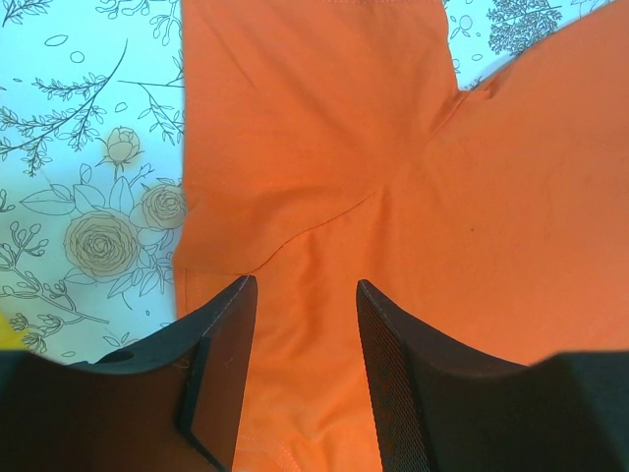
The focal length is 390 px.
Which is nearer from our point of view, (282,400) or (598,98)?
(282,400)

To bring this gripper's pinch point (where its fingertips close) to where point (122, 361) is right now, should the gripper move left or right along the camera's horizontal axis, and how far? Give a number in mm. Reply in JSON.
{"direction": "left", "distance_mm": 32}

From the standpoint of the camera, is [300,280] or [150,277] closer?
[150,277]

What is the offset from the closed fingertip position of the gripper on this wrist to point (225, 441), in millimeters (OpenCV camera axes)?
(-20, 34, -50)

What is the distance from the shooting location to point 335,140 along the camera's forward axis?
236mm

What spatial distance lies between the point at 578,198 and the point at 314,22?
9.34 inches

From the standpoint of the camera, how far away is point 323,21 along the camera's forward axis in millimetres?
220

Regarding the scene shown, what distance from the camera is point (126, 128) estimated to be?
0.21 m

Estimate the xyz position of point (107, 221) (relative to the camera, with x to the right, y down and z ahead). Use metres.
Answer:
(-0.111, -0.010, 0.214)

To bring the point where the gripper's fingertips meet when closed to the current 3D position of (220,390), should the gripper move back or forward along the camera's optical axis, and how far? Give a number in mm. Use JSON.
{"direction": "back", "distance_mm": 56}

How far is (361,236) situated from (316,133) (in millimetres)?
72

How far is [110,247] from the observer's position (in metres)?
0.22

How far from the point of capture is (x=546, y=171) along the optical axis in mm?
281

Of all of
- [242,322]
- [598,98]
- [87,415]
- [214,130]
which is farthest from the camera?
[598,98]

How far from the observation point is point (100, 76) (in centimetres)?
19.9

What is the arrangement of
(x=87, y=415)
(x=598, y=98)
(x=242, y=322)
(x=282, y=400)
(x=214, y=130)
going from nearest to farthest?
(x=87, y=415) → (x=242, y=322) → (x=214, y=130) → (x=282, y=400) → (x=598, y=98)

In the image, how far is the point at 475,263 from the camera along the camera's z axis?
0.28 meters

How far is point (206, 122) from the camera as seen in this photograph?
21.6 centimetres

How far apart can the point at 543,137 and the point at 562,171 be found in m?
0.03

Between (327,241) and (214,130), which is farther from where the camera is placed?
(327,241)

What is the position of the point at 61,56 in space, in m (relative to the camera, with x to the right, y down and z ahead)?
(-0.124, -0.093, 0.193)

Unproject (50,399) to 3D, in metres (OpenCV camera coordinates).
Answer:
(-0.025, 0.016, 0.038)

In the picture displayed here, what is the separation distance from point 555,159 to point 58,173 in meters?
0.33

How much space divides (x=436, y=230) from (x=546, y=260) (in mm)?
103

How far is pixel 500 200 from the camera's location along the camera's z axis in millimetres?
275

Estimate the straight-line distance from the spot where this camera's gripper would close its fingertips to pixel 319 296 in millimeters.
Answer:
107

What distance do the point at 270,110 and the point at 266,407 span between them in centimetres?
19.1
